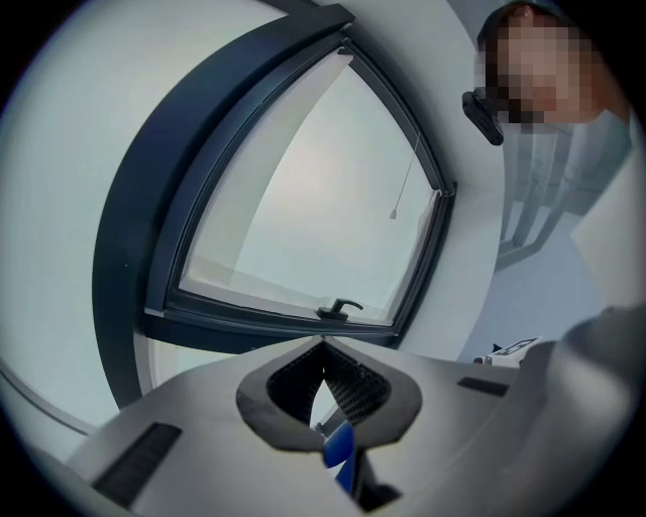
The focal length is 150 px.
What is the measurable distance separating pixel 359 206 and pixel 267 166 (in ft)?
0.882

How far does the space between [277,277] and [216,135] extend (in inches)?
11.50

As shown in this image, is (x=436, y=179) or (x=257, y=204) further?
(x=436, y=179)

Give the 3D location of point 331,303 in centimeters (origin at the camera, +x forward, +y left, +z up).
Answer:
(45.9, -3.1, -13.7)

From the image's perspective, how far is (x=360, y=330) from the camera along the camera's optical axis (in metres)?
0.477

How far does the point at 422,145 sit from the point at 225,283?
772 mm

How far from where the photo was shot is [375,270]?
53.6 centimetres

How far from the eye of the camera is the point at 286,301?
14.75 inches

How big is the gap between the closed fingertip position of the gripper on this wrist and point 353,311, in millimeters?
451

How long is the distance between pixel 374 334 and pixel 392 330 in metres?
0.164

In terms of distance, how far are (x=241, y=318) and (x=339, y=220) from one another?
325mm

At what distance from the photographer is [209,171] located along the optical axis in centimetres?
16.3

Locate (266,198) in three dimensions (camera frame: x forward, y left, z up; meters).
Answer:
(0.291, 0.112, 0.125)

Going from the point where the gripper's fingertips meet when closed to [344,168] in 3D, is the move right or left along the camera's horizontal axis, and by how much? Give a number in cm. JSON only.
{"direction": "right", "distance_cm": 5.3}

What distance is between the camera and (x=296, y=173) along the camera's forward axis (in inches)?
12.15

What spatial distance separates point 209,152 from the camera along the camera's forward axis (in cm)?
15.5

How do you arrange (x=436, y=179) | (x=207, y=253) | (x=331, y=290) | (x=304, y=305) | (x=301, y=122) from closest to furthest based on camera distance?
1. (x=207, y=253)
2. (x=301, y=122)
3. (x=304, y=305)
4. (x=331, y=290)
5. (x=436, y=179)

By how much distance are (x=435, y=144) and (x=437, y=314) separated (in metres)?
0.715

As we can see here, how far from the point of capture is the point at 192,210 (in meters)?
0.168

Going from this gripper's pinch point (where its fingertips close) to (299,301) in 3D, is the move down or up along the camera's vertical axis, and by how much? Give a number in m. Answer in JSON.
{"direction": "down", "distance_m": 0.059}

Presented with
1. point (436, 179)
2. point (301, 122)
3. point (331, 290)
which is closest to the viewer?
point (301, 122)

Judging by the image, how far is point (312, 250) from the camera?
1.246 ft

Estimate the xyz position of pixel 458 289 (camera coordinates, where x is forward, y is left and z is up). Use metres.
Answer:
(0.518, -0.587, -0.129)

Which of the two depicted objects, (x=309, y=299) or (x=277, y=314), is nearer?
(x=277, y=314)

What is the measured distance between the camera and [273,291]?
1.146ft

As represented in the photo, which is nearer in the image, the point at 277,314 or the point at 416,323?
the point at 277,314

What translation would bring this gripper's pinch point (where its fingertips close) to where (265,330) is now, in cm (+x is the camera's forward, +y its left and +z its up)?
(16.4, 11.7, -8.7)
